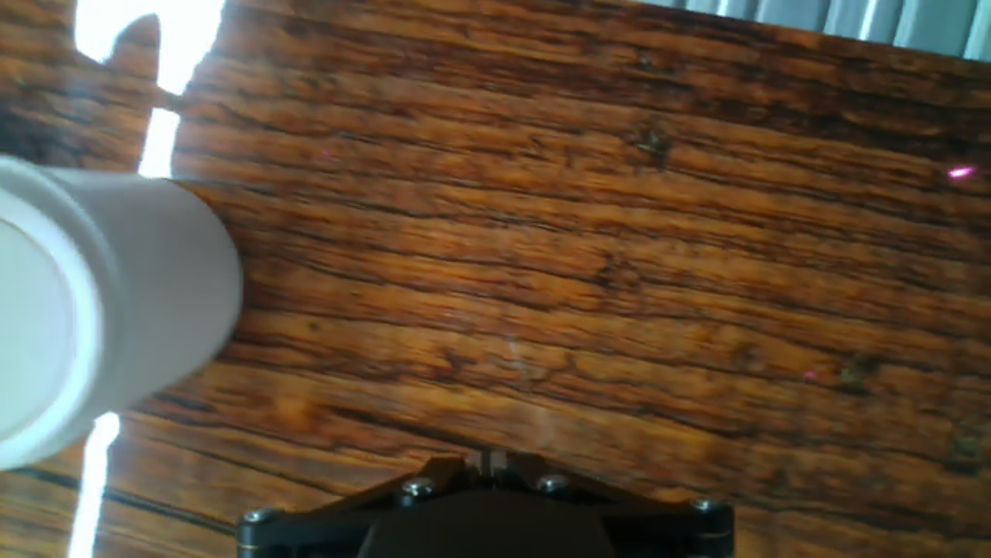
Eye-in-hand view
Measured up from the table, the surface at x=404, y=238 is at 0.0 cm.
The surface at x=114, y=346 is 13.4 cm above the table.
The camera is 41.2 cm above the table.
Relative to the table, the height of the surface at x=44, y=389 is 14.5 cm.
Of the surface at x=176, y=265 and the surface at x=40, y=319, the surface at x=176, y=265 is lower.
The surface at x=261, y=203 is 0.0 cm above the table.
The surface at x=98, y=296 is 14.3 cm above the table.
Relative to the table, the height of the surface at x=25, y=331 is 15.1 cm.
